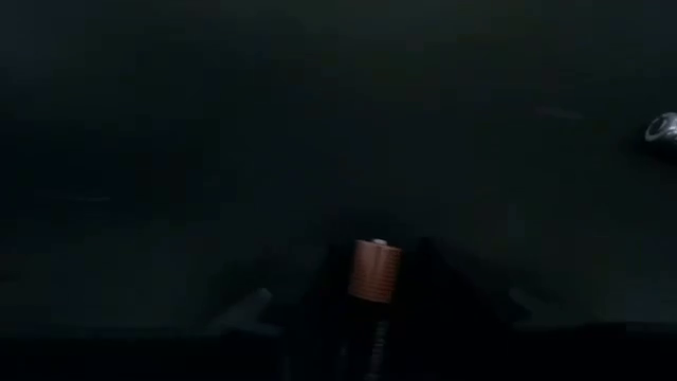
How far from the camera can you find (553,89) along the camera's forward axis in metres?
0.11

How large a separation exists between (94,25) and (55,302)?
0.324ft

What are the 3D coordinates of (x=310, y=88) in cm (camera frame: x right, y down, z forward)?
(-1.1, -3.5, 11.6)

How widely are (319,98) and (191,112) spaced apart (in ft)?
0.15

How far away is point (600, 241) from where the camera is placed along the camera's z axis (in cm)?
10.3

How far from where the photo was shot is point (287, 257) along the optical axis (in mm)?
108

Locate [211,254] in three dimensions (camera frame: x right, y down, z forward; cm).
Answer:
(-4.2, 2.0, 11.0)

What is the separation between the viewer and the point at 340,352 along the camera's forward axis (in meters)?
0.10

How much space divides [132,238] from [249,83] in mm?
65

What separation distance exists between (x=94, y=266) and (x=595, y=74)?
0.17 m

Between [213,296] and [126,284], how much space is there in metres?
0.03

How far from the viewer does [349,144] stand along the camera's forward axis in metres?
0.11

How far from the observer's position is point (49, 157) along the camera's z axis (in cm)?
11.9

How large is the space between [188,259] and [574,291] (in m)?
0.12

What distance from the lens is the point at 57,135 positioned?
120 mm

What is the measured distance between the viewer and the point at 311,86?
4.58 inches

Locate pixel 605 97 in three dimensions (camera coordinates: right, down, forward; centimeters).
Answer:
(8.5, -3.0, 10.9)

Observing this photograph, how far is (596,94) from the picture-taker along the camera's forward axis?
0.358 ft
